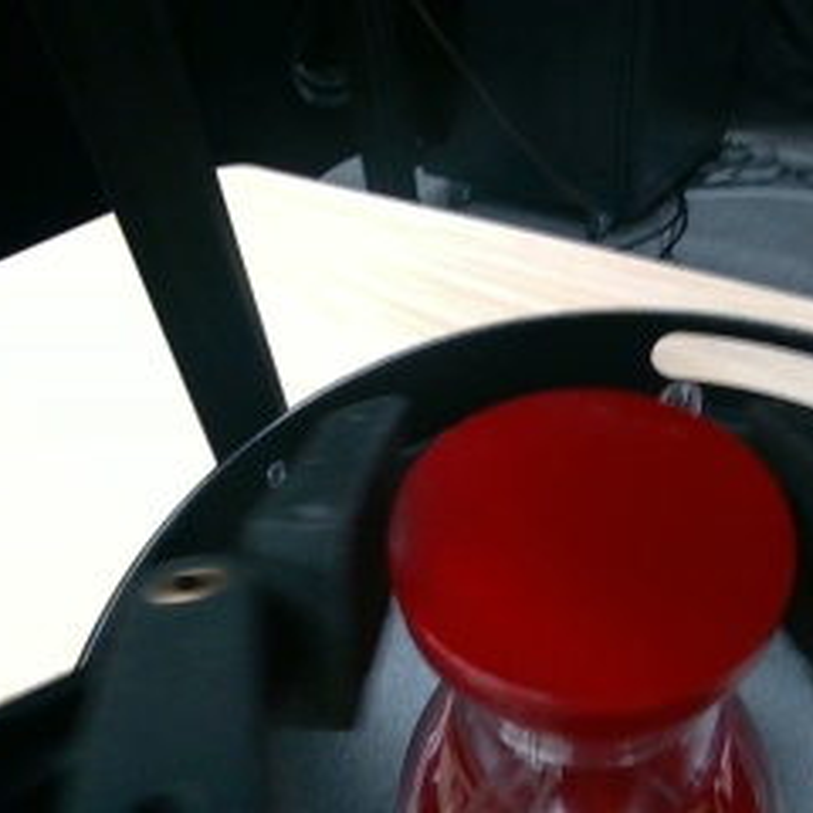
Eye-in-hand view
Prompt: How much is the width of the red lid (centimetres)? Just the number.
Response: 3.9

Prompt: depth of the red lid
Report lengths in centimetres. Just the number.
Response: 7.3

